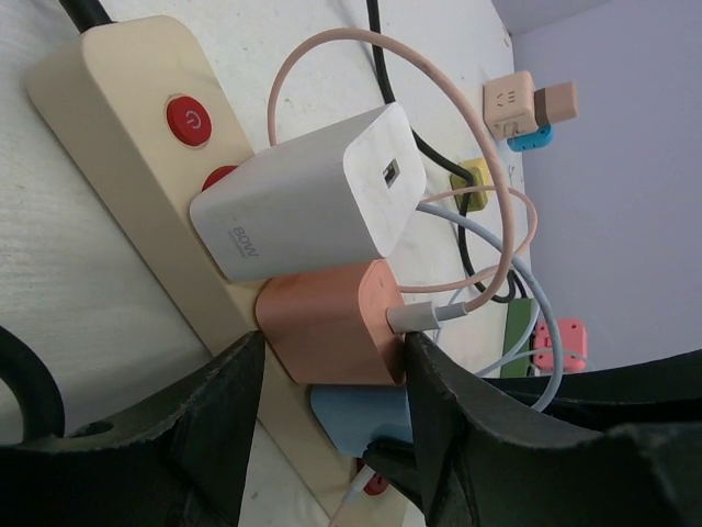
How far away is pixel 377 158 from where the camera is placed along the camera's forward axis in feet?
0.372

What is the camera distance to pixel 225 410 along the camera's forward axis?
0.313 feet

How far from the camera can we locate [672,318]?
63.9 centimetres

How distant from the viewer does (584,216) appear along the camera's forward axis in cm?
70.9

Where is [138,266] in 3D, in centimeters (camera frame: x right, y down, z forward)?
(-7.6, 0.0, 14.8)

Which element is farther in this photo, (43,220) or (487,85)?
(487,85)

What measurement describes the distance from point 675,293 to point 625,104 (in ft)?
1.014

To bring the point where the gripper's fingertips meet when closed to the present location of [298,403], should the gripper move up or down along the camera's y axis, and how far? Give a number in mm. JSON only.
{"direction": "down", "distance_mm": 27}

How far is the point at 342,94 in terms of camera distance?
26.7cm

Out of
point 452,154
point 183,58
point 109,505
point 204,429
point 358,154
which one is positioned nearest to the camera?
point 109,505

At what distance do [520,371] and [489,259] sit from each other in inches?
5.31

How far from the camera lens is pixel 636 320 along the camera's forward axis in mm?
664

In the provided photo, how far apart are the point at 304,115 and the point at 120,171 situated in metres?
0.126

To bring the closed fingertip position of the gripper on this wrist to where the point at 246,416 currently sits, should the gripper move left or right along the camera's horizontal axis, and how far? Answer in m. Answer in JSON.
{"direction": "left", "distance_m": 0.021}

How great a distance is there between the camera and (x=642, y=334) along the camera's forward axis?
2.162 feet

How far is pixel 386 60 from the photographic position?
1.056ft

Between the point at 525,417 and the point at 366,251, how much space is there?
2.07 inches

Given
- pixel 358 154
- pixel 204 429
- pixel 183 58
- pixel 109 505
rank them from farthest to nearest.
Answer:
pixel 183 58 > pixel 358 154 > pixel 204 429 > pixel 109 505

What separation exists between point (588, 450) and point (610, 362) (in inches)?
29.95

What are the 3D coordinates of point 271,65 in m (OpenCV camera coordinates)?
(-0.043, -0.101, 0.214)

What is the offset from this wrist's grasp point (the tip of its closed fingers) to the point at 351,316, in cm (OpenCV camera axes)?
(0.6, -1.0, -2.3)

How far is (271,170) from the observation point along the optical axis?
4.52 inches

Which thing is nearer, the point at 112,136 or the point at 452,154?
the point at 112,136

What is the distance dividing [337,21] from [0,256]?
0.758 feet

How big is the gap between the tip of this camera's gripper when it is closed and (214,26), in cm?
14.5

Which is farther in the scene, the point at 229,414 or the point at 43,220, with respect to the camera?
the point at 43,220

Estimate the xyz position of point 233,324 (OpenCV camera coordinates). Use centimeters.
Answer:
(-4.3, 2.0, 14.9)
